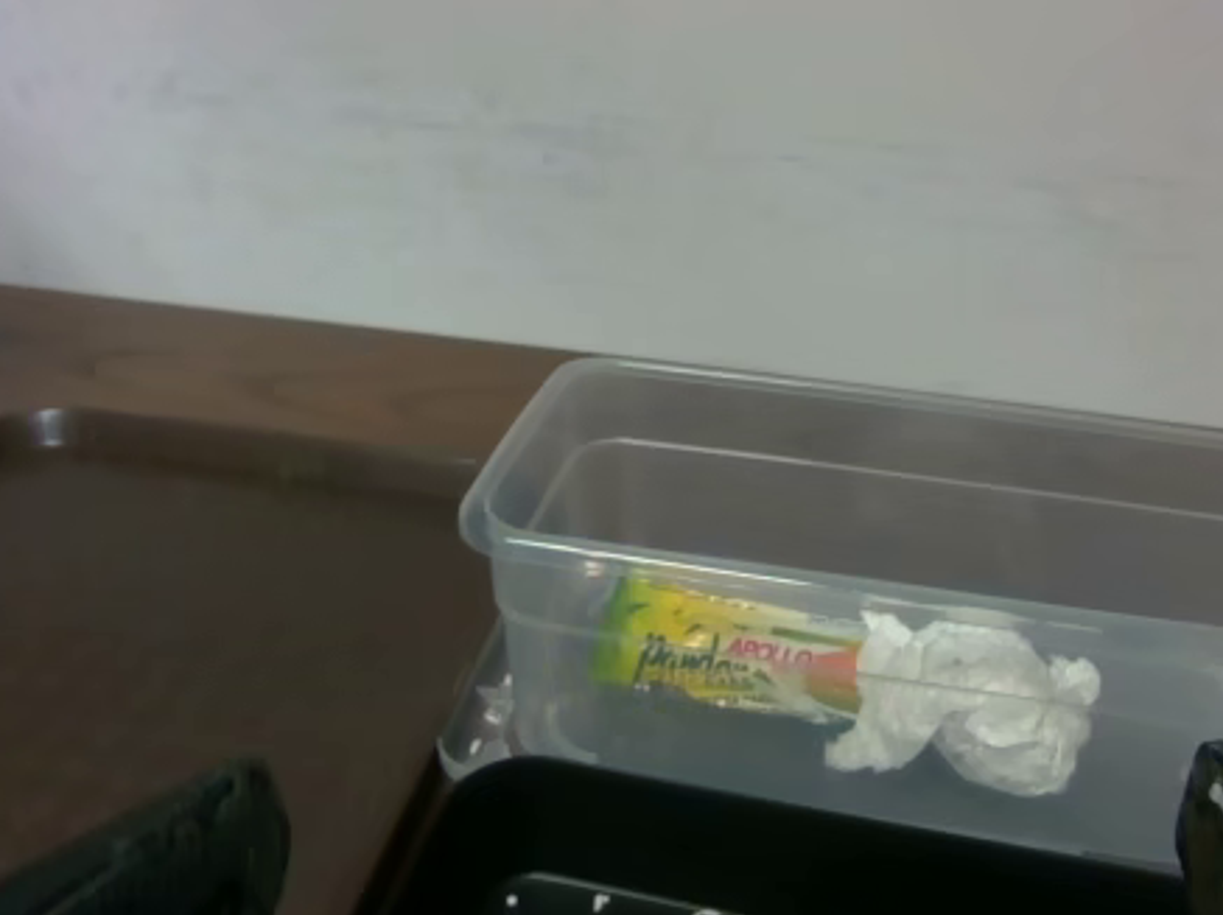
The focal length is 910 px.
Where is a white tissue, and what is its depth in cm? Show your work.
Pixel: (941, 670)
Opposite edges: (860, 690), (1087, 722)
Size in pixels = sqrt((1087 - 860)^2 + (722 - 690)^2) = 229 px
Physical size ≈ 6.5 cm
Depth = focal length * physical size / size in pixels = 910 * 6.5 / 229 = 25.8 cm
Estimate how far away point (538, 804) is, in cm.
26.2
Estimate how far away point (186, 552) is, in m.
0.389
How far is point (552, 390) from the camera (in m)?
0.328
